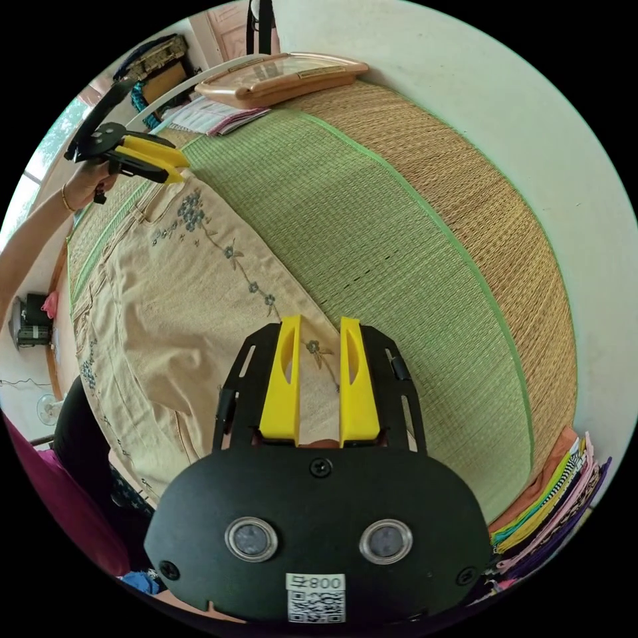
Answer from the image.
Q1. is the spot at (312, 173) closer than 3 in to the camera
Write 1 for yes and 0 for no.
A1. 0

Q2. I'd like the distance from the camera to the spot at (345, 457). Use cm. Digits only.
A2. 4.7

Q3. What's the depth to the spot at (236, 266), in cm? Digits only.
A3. 17.9

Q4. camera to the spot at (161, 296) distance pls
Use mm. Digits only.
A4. 175

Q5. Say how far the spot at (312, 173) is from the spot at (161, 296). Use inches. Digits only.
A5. 9.3

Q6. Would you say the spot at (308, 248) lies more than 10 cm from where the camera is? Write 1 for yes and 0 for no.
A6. 1

